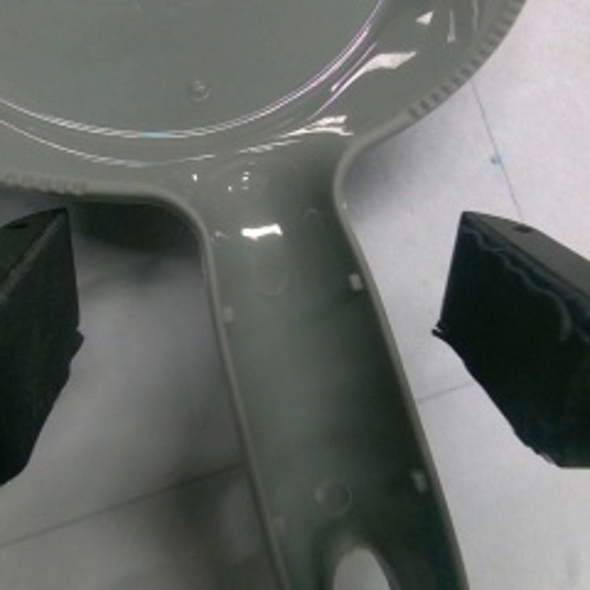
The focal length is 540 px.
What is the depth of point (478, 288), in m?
0.09
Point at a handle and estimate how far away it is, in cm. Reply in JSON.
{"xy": [342, 473], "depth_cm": 8.5}
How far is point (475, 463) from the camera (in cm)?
12.1
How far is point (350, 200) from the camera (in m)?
0.13
